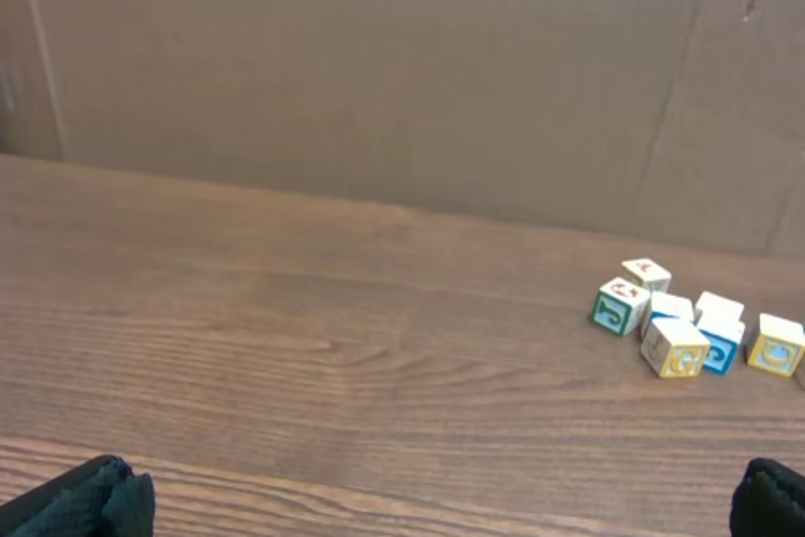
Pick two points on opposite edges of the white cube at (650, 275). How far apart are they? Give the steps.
Physical span ≈ 4.0 cm
Edge pixels: (623, 261), (668, 284)
Span in pixels = √((668 - 623)² + (284 - 261)²) = 51 px
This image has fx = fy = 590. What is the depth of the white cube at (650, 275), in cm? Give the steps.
Distance = focal length × physical span / span in pixels = 590 × 4.0 / 51 = 46.3 cm
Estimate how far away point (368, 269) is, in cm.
50.1
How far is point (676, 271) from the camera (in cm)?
55.6
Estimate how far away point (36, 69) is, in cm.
63.9
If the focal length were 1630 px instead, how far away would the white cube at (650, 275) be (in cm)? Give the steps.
Distance = focal length × physical span / span in pixels = 1630 × 4.0 / 51 = 127.8 cm
